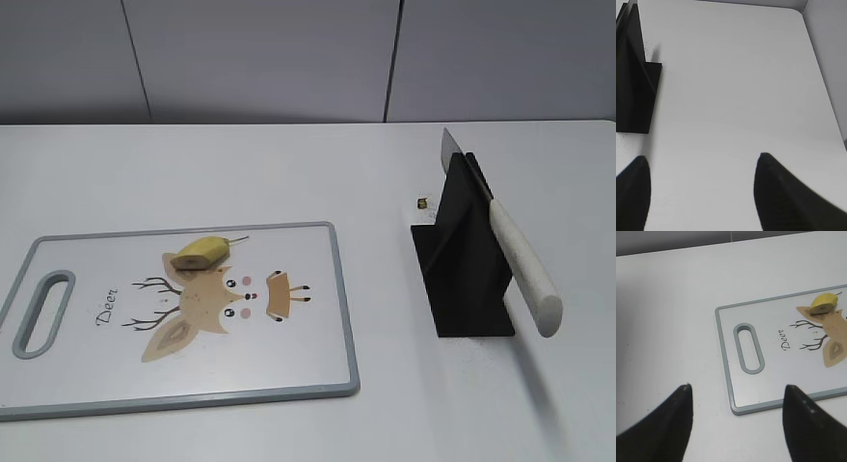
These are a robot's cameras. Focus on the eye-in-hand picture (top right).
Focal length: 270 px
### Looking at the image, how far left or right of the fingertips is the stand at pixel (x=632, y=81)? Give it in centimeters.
Probably 10.2 cm to the left.

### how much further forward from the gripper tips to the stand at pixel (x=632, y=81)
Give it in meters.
0.294 m forward.

